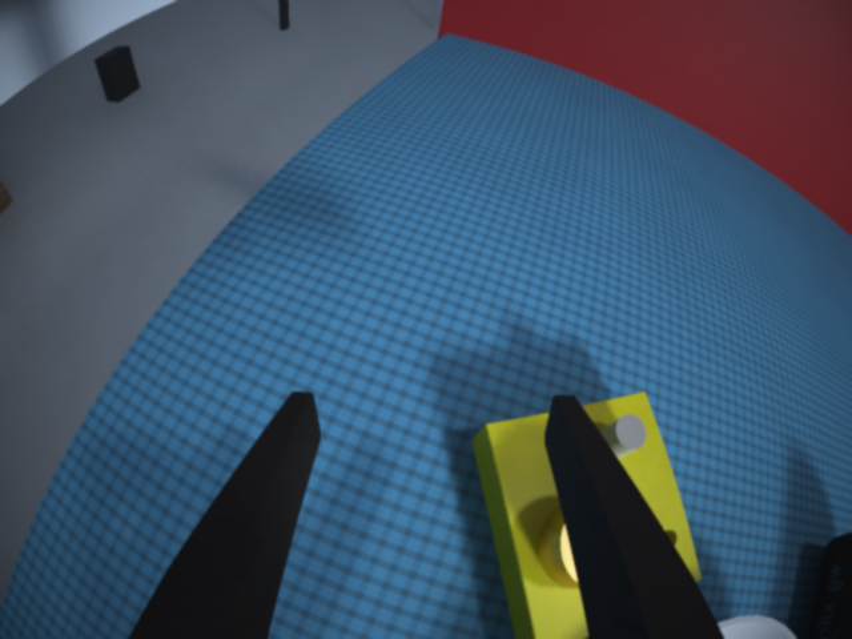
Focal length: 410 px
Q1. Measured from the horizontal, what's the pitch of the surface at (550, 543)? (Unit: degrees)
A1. 90

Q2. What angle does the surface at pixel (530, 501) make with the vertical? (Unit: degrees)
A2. 90

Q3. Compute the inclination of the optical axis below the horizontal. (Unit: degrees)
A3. 57

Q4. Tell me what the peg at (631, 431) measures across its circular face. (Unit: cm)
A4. 1.5

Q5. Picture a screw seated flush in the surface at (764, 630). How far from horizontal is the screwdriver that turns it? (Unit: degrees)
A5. 24

